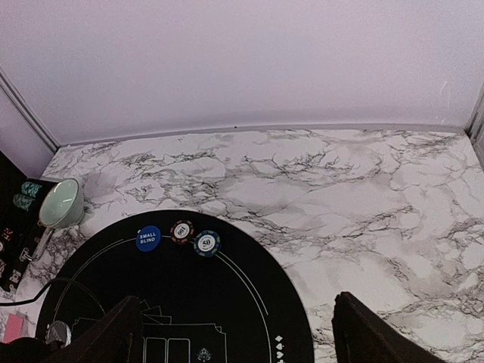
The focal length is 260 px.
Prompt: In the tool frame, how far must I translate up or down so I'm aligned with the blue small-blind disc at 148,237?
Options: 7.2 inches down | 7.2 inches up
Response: 7.2 inches down

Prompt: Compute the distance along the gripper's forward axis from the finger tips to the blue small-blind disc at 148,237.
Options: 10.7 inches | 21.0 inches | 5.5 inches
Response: 10.7 inches

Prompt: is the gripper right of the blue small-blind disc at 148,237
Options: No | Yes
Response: Yes

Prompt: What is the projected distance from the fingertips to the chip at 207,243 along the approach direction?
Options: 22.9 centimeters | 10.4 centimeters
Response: 22.9 centimeters

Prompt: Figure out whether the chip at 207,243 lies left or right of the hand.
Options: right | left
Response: left

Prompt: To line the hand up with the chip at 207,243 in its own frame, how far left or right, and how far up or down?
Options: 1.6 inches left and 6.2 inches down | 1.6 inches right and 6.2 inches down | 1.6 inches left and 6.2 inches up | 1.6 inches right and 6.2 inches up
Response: 1.6 inches left and 6.2 inches down

